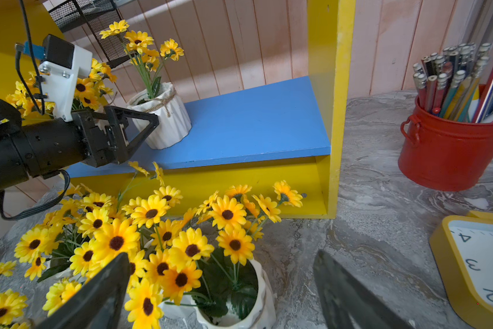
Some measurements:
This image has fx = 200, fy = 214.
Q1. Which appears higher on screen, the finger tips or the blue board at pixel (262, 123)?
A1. The blue board at pixel (262, 123).

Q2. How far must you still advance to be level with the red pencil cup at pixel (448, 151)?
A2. Approximately 17.6 cm.

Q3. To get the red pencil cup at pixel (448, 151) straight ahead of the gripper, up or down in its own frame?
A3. Down.

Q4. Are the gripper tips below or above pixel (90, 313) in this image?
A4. Above.

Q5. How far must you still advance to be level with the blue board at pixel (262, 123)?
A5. Approximately 24.3 cm.

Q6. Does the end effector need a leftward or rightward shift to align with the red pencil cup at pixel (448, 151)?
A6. Right.

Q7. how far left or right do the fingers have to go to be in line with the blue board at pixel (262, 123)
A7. Right: 6.1 cm.

